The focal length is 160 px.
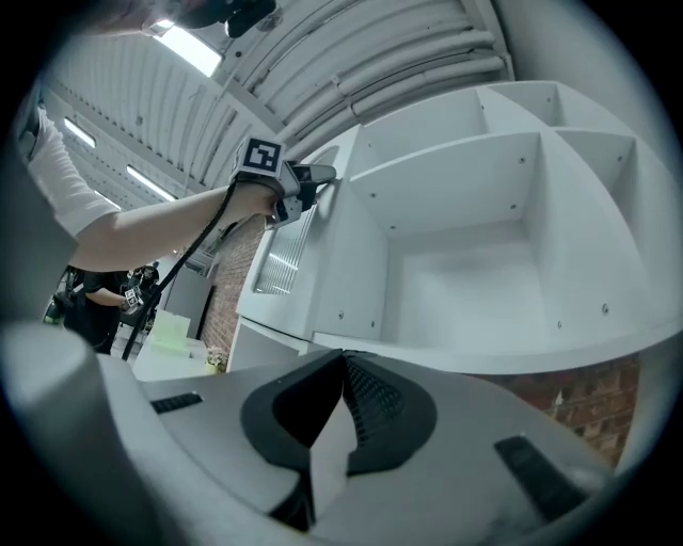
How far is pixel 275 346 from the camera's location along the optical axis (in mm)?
436

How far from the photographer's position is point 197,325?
164.2cm

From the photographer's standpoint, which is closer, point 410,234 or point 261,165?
point 261,165

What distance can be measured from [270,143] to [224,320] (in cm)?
158.2

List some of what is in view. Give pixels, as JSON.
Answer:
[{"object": "person", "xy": [90, 299]}]

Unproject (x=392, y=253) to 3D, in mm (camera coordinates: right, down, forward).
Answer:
(148, -49, 474)

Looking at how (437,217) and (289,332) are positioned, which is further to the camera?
(437,217)

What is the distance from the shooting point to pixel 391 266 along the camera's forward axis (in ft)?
1.509

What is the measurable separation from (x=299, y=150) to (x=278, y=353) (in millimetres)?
1399

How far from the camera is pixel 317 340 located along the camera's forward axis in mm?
205

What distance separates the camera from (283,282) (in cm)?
30.3

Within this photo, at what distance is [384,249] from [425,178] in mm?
224

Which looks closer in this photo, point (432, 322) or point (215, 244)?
point (432, 322)

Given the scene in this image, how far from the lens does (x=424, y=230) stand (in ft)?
1.404

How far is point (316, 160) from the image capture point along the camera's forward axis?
0.553 metres

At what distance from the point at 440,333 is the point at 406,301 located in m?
0.115

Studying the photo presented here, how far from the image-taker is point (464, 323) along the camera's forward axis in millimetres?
296

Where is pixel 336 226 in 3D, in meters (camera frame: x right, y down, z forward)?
(-0.011, -0.077, 0.281)
